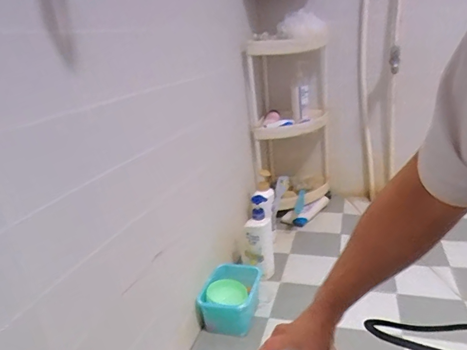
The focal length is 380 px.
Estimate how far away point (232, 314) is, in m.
0.904
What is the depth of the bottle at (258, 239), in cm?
106.1
